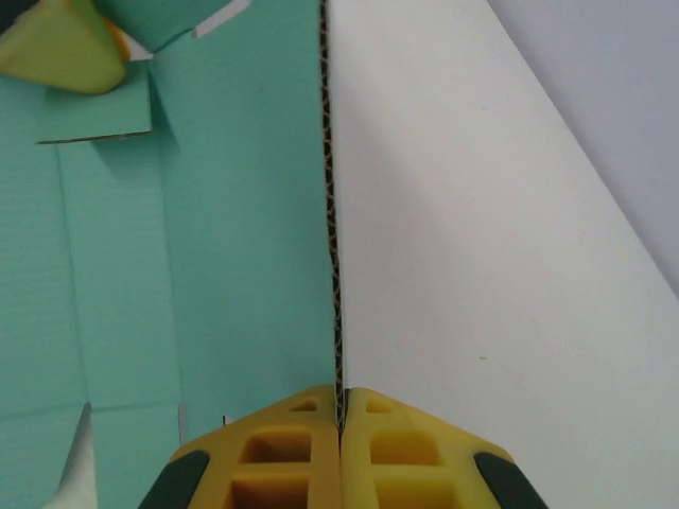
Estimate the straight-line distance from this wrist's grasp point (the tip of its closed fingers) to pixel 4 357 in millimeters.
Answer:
160

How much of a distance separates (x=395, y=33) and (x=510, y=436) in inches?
13.10

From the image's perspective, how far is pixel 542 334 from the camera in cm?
33.2

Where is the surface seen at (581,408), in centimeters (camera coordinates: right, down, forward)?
(19.2, 12.4, 32.8)

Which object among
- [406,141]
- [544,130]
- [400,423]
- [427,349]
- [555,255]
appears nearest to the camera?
[400,423]

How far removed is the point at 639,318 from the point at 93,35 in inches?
18.62

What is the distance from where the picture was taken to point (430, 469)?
0.06 m

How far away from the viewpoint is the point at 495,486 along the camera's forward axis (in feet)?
0.18

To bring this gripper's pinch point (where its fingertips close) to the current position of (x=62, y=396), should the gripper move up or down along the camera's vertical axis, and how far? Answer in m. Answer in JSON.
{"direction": "down", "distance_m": 0.026}

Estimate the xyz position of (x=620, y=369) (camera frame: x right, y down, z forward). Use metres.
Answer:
(0.247, 0.103, 0.364)

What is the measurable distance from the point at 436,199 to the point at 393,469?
0.912ft

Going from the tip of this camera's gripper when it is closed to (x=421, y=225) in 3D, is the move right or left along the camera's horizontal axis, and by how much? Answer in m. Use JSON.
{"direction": "right", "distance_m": 0.058}

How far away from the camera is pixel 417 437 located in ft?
0.23

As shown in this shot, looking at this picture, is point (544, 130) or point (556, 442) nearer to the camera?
point (556, 442)

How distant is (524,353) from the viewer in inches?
12.49

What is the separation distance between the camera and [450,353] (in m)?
0.29

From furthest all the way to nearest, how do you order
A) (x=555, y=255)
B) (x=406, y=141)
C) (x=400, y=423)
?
(x=555, y=255)
(x=406, y=141)
(x=400, y=423)

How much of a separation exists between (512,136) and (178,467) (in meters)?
0.40

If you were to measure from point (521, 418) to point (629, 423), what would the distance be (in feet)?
0.42

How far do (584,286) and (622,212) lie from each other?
0.12 metres

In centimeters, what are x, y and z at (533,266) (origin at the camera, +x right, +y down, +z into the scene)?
(16.2, 1.1, 34.9)

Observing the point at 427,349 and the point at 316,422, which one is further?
the point at 427,349

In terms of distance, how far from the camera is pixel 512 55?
1.401 feet

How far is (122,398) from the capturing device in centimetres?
18.2

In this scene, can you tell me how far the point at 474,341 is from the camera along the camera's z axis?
0.980 feet

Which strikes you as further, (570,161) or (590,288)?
(570,161)

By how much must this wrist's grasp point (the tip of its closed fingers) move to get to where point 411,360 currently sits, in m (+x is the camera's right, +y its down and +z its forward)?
(0.044, 0.034, 0.177)
